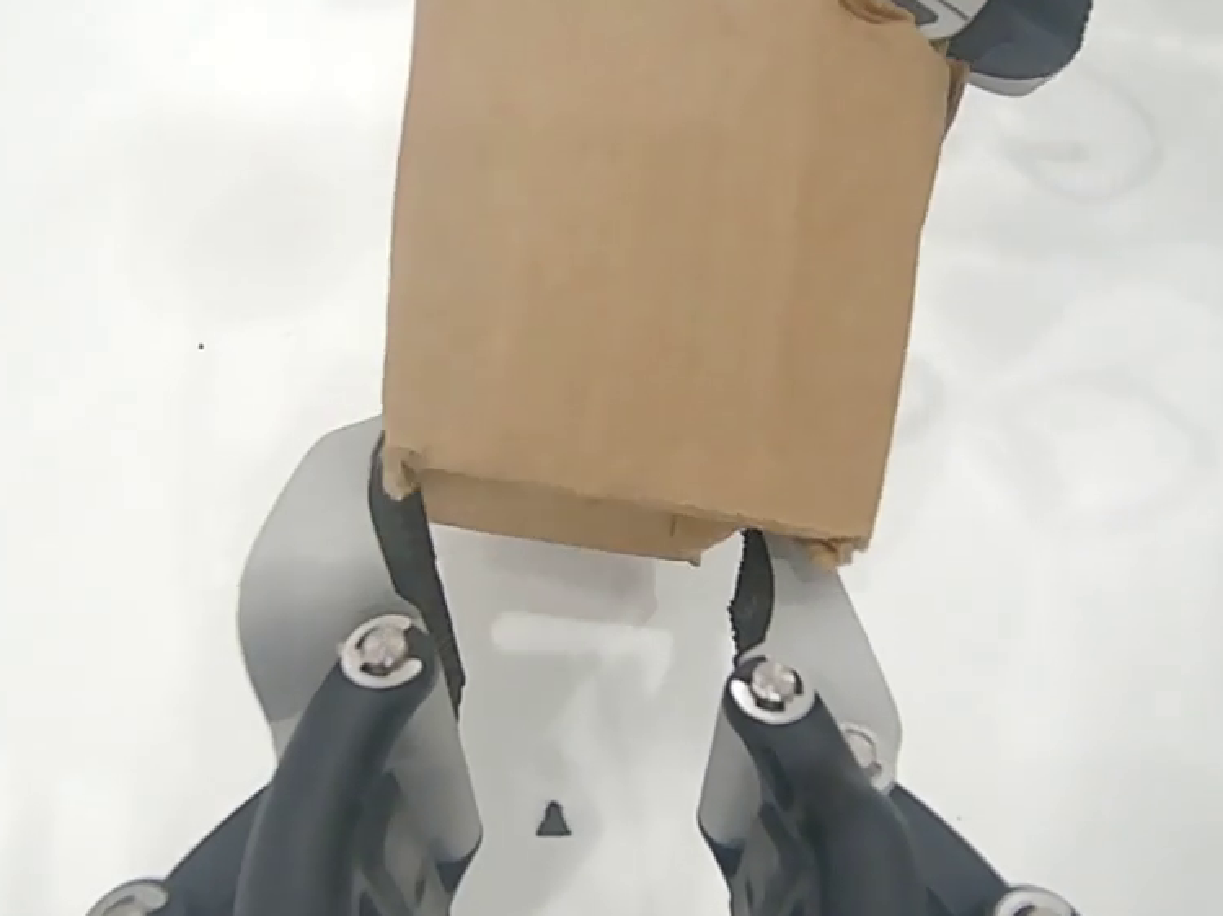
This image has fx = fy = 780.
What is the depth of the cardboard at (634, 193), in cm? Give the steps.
Physical size ≈ 6.5 cm
Edge pixels: (400, 149), (917, 248)
Apparent size = sqrt((917 - 400)^2 + (248 - 149)^2) = 526 px
Depth = focal length * physical size / apparent size = 780 * 6.5 / 526 = 9.6 cm
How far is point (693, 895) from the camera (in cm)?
17.3
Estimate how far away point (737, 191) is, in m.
0.092
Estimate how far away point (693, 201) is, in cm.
9.2
